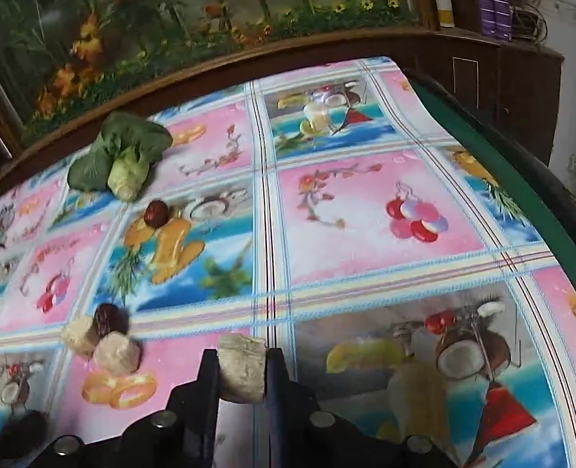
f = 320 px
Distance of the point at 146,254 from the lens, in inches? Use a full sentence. The estimated depth of the point at 146,254 from the camera is 8.6 inches.
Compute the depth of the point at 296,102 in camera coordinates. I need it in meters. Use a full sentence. From the lens, the point at 296,102 is about 0.333 meters away.
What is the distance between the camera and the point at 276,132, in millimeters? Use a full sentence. From where the picture was taken, the point at 276,132 is about 318 millimeters away.
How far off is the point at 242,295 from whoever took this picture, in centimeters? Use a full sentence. From the viewpoint of this photo, the point at 242,295 is 17.2 centimeters away.
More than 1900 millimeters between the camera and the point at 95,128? no
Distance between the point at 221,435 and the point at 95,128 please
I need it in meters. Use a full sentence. A straight line from the point at 221,435 to the point at 95,128 would be 1.226 meters long.
